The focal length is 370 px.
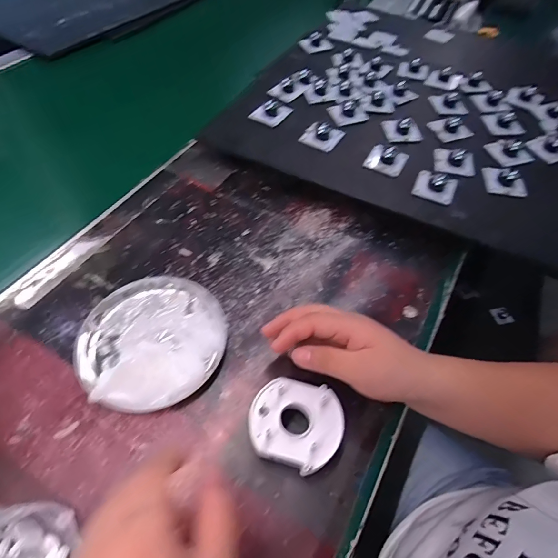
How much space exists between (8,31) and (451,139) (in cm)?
79.5

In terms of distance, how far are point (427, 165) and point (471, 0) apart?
705 millimetres

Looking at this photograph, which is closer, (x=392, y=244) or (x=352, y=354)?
(x=352, y=354)

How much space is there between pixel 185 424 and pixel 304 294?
16.8cm

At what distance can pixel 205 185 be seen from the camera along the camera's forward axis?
47.5 centimetres

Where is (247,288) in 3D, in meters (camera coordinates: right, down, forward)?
(-0.033, 0.010, 0.388)

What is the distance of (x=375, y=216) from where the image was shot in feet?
1.41

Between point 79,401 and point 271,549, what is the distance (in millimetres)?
191

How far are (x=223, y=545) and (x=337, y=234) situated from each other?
327 mm

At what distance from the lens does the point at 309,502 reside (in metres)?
0.28

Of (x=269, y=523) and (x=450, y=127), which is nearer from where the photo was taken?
(x=269, y=523)

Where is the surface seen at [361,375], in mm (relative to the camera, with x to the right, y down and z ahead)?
(61, 71, 274)

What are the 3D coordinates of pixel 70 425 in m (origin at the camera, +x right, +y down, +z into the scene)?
(-0.170, 0.119, 0.301)

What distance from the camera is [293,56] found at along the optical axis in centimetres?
63.5

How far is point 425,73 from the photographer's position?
59.3cm

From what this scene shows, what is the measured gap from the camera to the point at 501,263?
86.3cm

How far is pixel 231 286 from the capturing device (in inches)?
15.27

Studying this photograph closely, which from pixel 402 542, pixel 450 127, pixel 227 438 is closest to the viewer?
pixel 227 438

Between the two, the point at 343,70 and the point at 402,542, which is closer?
the point at 402,542

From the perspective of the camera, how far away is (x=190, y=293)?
37.4 cm

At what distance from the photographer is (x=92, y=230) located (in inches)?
16.63

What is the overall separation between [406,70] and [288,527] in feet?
2.13

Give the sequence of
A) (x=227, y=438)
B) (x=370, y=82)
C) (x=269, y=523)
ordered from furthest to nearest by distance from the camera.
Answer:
(x=370, y=82) → (x=227, y=438) → (x=269, y=523)
